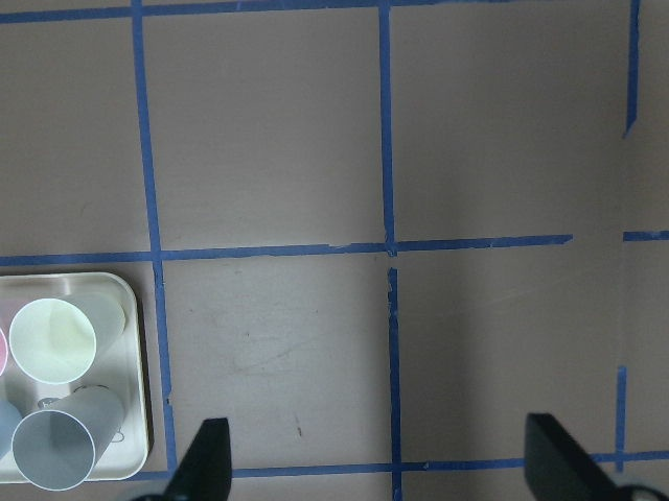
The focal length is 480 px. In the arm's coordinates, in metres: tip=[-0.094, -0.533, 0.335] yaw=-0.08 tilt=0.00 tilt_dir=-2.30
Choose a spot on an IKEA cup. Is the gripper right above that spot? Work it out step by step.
IKEA cup: pixel (61, 440)
Spot straight below the gripper: (350, 272)
Offset right in the picture ~ -0.278 m
Offset up in the picture ~ -0.152 m
Picture right, in the arm's axes = (cos(yaw), sin(yaw)) = (cos(-0.08), sin(-0.08)) = (0.997, -0.080)
Picture up, in the arm's axes = (-sin(yaw), cos(yaw)) = (0.080, 0.997)
Move = offset right * picture right + offset up * picture up = -0.278 * (0.997, -0.080) + (-0.152) * (0.080, 0.997) = (-0.289, -0.129) m
Goal = tip + move = (-0.094, -0.533) + (-0.289, -0.129) = (-0.383, -0.662) m
Length of the move = sqrt((-0.289)**2 + (-0.129)**2) = 0.316 m
Lined up (within 0.02 m)? 0.316 >= 0.02, so no
